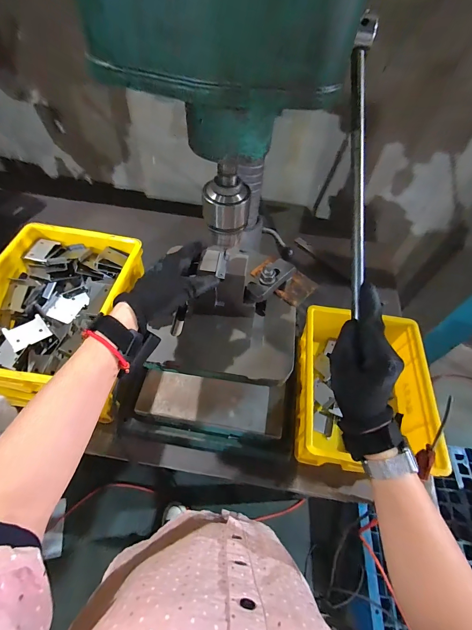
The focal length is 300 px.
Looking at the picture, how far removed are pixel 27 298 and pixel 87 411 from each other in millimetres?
414

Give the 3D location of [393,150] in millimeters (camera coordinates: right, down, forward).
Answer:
(573, -598, 1089)

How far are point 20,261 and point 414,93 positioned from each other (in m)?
1.215

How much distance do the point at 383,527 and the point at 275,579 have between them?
125 mm

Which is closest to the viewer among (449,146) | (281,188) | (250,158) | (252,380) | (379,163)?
(250,158)

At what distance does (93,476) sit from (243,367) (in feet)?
3.558

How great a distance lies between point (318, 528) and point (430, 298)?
1.013 m

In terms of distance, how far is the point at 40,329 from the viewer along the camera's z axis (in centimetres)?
56.5

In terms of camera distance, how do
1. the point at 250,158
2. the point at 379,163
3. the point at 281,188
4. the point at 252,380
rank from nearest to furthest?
the point at 250,158 → the point at 252,380 → the point at 379,163 → the point at 281,188

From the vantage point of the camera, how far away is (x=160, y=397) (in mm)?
633

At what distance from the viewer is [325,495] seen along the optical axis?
2.001 feet

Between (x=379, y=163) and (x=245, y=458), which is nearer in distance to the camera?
(x=245, y=458)

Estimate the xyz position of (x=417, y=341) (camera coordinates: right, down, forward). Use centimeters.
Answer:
(41.9, 6.1, 69.2)

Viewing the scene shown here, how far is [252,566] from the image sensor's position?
0.323m

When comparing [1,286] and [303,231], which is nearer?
[1,286]

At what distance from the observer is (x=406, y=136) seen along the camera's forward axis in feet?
3.398

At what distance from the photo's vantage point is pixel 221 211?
0.349 metres

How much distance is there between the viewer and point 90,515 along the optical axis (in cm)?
115.3

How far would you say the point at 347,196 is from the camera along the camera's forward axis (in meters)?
1.219

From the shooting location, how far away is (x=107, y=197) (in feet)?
4.843

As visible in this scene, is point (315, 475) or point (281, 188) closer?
point (315, 475)

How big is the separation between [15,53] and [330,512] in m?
1.959

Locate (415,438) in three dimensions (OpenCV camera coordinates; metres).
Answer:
(0.372, 0.255, 0.619)
